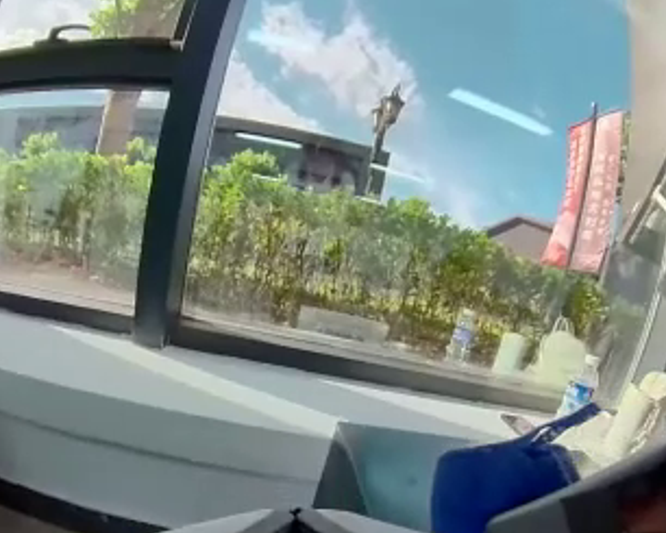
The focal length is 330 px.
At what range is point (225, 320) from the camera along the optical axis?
80.7 cm

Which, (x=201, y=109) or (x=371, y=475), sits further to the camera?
(x=201, y=109)

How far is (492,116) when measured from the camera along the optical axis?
0.906 meters

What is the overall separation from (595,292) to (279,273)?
1.071 m

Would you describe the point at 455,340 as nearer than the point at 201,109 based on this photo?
No

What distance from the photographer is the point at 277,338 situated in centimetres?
78.4

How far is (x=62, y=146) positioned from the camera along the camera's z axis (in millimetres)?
706

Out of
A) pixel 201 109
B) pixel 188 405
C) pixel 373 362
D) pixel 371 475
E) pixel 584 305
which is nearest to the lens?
pixel 371 475

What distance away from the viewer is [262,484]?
0.463m

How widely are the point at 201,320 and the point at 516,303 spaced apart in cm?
91.5

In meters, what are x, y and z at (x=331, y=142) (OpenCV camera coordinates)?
(0.001, -0.311, 0.836)

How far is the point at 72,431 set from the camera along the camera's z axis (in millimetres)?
405

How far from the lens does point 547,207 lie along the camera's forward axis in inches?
37.73

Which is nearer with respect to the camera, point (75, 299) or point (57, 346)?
point (57, 346)

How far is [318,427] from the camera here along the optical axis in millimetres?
498

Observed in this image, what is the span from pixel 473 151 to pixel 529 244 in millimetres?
322

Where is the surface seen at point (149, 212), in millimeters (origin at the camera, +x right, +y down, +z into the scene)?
(-380, -129, 645)

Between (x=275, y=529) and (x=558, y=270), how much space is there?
1174mm

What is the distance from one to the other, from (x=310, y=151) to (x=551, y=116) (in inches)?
29.68

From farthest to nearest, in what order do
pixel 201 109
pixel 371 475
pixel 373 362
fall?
pixel 373 362 → pixel 201 109 → pixel 371 475

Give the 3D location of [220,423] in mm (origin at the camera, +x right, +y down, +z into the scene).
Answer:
(-172, 236, 444)

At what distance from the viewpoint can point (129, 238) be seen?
2.444 ft

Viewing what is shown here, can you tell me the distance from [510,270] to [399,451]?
808mm
